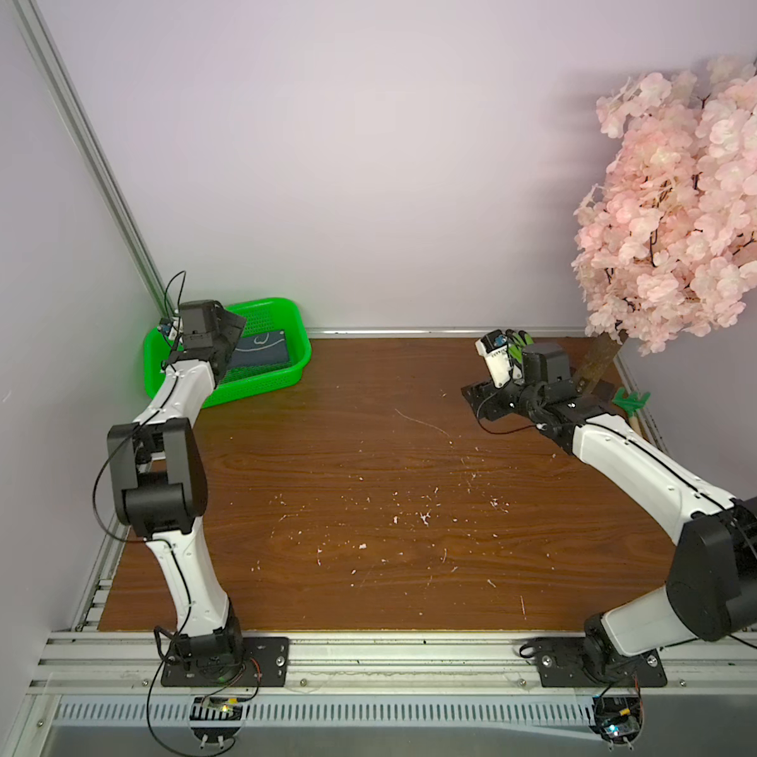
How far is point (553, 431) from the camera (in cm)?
62.4
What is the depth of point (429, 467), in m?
0.979
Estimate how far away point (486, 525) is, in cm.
90.1
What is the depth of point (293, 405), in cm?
111.0
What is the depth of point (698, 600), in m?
0.448
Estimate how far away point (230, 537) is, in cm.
89.4
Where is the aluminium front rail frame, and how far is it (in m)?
(400, 696), 0.735 m
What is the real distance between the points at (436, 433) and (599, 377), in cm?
38.5
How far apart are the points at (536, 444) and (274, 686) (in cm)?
68.8
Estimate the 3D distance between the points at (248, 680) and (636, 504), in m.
0.641
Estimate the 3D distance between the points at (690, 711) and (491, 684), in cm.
30.5
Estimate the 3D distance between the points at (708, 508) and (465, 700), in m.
0.504
